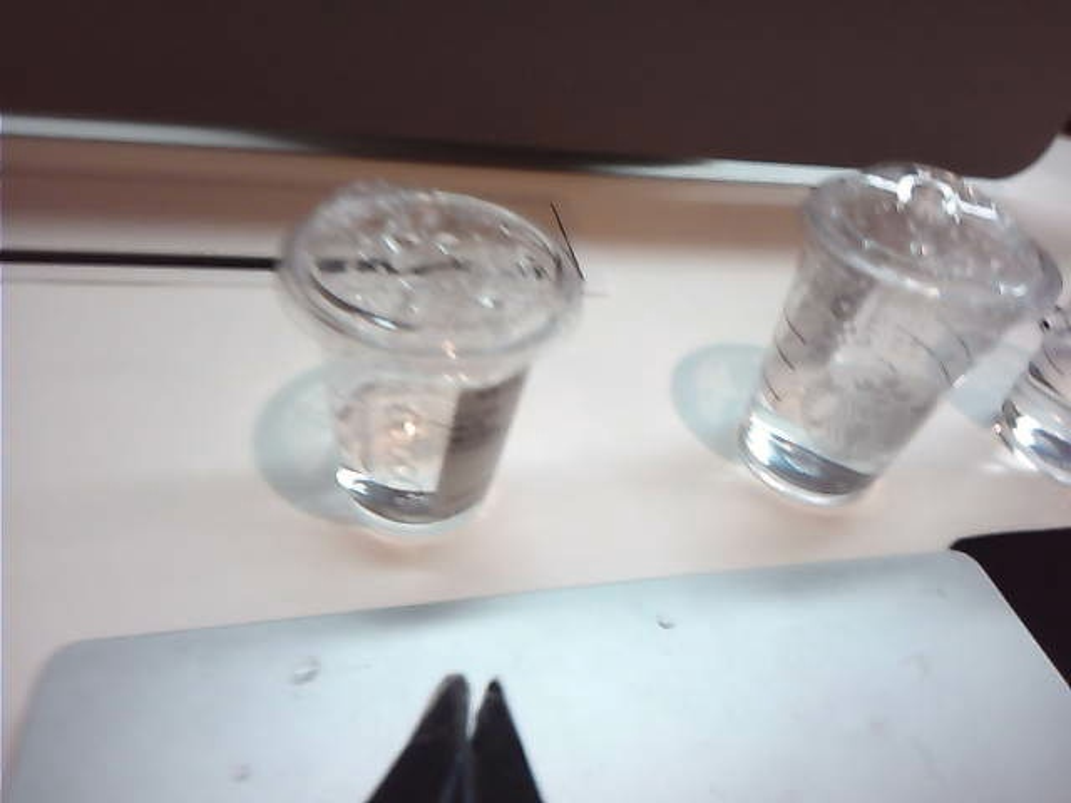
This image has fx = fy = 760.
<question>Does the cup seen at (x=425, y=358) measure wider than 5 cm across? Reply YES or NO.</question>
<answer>YES</answer>
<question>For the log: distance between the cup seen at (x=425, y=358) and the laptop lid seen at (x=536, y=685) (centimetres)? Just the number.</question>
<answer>10.5</answer>
